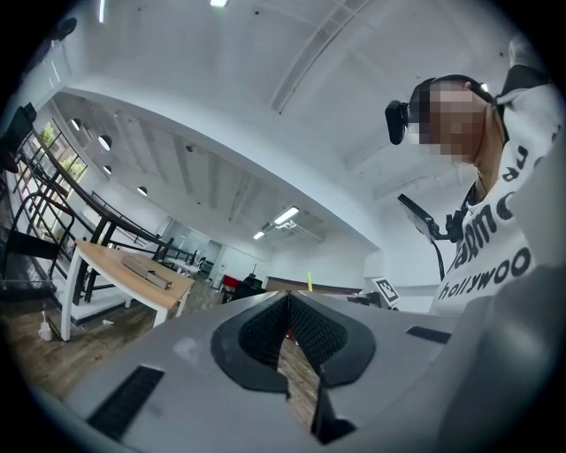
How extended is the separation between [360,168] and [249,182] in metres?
2.844

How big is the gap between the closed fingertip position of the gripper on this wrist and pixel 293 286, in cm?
486.5

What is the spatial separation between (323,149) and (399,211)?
1.939m

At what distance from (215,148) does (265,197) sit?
2.955 metres

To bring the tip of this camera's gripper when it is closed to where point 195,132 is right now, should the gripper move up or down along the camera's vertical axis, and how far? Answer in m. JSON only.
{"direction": "up", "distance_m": 1.081}

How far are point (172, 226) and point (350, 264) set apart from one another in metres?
7.841

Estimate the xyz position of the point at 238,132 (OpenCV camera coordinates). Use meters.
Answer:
(-0.568, -1.127, 1.351)

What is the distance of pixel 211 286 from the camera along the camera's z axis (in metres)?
5.301

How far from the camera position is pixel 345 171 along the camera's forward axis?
221.2 cm

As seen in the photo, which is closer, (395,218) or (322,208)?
(322,208)

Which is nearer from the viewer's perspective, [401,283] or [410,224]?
[401,283]

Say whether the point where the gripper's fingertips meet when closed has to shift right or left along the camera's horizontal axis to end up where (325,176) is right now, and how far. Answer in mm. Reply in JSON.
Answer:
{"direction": "right", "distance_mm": 572}

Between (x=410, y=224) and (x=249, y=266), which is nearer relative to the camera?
(x=410, y=224)

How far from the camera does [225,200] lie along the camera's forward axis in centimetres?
514.8

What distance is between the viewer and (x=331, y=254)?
11.996 ft

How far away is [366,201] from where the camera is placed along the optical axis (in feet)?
7.633

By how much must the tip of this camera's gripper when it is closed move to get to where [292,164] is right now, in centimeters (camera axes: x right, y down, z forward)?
(7.3, -85.2, 150.1)

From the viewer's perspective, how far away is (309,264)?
4231 millimetres

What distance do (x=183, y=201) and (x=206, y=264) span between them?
11.061ft

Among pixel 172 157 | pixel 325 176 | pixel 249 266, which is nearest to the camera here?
pixel 325 176

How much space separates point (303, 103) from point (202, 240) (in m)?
7.008

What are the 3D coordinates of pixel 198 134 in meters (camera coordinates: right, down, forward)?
(-0.948, -1.006, 1.124)

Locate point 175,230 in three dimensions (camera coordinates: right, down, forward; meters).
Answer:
(-5.589, 0.199, 5.643)

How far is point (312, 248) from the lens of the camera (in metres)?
4.524

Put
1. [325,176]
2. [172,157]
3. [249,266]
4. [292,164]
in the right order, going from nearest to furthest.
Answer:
[292,164] → [325,176] → [172,157] → [249,266]

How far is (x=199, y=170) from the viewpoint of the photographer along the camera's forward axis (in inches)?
158.51

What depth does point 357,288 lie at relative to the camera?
8.143 feet
